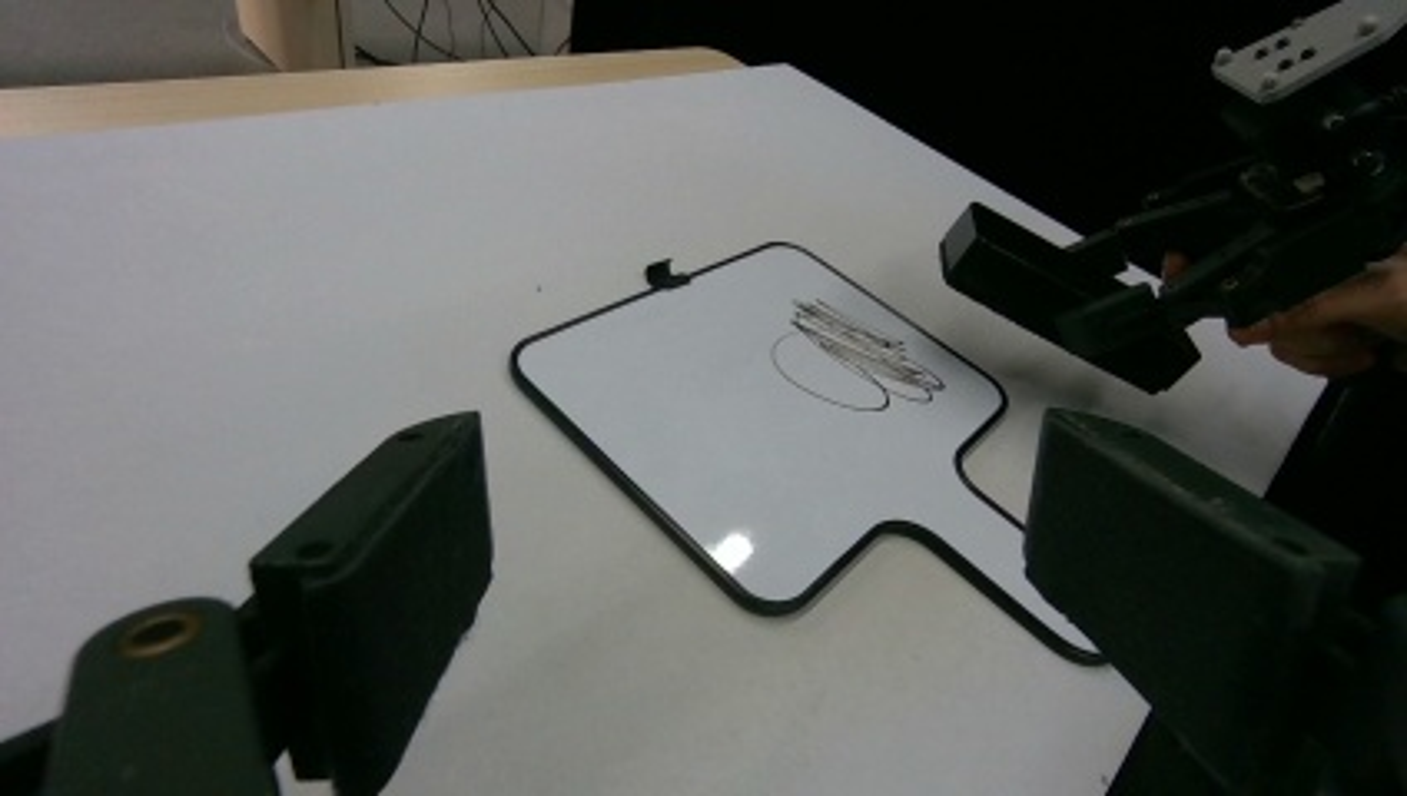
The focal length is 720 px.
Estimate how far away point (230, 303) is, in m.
0.299
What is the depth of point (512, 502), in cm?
25.9
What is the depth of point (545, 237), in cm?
38.7
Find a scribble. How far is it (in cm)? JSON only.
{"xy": [861, 349], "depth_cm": 37.1}
